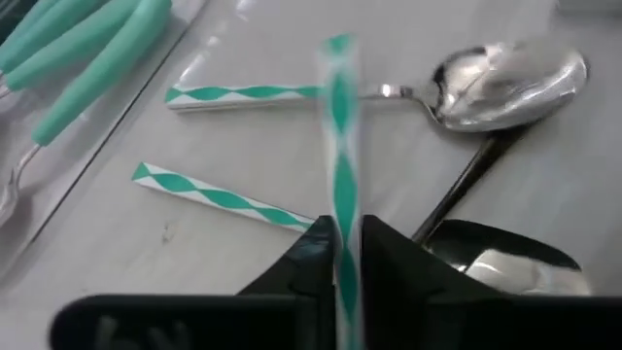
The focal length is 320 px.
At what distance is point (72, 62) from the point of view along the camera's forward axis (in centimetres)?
19.9

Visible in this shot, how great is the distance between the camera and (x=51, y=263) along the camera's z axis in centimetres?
15.2

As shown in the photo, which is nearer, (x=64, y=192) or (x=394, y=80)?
(x=394, y=80)

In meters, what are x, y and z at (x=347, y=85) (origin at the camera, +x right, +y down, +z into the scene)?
(0.015, -0.040, 0.138)

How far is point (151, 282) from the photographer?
0.437 ft

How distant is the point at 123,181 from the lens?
0.158 meters

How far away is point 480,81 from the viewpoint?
4.47 inches

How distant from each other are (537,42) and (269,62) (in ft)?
0.384

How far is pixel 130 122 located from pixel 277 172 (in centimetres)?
9.7

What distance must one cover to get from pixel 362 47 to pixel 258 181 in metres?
0.079

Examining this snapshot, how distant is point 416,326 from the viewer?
59 mm

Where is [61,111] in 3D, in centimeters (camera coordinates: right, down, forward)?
(-14.1, -3.7, 17.4)

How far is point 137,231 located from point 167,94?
0.232ft

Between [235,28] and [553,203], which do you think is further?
[235,28]

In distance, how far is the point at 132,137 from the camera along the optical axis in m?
0.167

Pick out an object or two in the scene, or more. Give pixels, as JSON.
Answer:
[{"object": "green-striped utensil", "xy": [339, 137]}]

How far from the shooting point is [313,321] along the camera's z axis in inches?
2.06

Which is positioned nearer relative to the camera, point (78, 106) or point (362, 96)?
point (362, 96)
